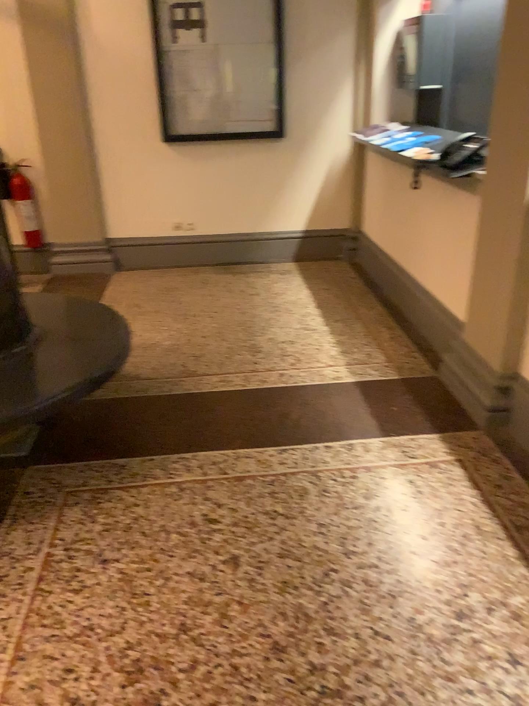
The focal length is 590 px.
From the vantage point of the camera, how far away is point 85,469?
7.78 ft

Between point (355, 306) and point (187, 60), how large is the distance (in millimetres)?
2252

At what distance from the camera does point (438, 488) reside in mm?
2209

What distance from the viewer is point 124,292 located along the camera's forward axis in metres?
4.42

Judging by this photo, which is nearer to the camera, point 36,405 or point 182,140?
point 36,405

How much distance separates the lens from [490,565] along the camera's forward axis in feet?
6.08

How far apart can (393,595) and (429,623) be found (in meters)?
0.13

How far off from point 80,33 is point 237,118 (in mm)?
1274

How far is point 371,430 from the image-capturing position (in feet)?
8.46

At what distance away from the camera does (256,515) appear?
2104 millimetres

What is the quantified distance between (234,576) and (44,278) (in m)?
3.48

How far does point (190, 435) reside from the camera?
8.47 feet

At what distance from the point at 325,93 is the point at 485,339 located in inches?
107

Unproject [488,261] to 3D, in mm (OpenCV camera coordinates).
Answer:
(1009, -374, 2635)

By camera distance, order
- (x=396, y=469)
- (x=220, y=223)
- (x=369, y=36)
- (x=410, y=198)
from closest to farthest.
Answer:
(x=396, y=469) < (x=410, y=198) < (x=369, y=36) < (x=220, y=223)

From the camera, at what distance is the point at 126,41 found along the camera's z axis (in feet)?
14.2

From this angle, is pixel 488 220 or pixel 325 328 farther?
pixel 325 328

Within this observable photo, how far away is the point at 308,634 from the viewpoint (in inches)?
64.5

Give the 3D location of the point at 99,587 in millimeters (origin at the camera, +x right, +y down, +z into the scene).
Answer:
(-509, 750, 1817)

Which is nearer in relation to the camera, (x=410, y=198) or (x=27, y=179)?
(x=410, y=198)

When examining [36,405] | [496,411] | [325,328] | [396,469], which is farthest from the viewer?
[325,328]

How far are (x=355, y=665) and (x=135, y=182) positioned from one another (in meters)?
4.06

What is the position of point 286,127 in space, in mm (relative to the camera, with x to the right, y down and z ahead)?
(184, -1726, 4633)
